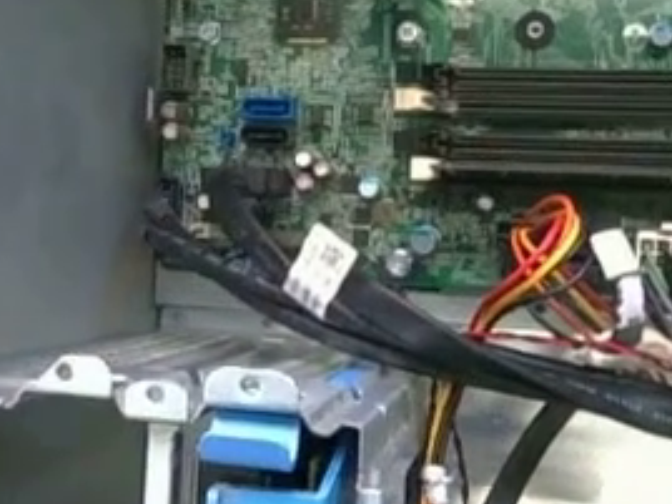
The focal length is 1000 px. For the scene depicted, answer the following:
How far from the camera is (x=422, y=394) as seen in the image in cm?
26.0

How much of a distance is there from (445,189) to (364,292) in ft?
0.25

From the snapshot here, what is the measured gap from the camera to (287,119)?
314 mm

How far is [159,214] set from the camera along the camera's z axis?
11.89 inches

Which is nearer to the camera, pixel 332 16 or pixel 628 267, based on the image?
pixel 628 267

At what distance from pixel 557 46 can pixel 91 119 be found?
141mm

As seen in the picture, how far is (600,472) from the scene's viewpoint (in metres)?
0.32

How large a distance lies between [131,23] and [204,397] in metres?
0.16

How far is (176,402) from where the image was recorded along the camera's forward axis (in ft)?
0.59

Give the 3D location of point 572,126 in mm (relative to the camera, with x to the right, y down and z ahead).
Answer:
(71, -38, 298)

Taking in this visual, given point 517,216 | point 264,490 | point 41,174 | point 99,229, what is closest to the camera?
point 264,490

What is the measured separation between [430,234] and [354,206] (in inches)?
1.06

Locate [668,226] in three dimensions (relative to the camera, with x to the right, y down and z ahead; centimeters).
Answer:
(9.2, -0.7, 27.8)

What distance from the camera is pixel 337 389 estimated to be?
0.19 metres

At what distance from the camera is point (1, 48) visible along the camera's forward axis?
212mm

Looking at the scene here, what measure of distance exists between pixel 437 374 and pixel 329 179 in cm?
8.8

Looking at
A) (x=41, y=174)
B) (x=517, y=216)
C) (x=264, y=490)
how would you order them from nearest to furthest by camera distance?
(x=264, y=490), (x=41, y=174), (x=517, y=216)

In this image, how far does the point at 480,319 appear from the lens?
0.25 meters

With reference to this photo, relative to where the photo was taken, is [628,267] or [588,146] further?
[588,146]

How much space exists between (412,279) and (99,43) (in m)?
0.12

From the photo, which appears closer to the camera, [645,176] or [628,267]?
[628,267]

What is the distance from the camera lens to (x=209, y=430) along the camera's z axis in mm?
178

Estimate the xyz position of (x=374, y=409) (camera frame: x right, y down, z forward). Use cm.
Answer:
(0.8, 3.2, 20.2)
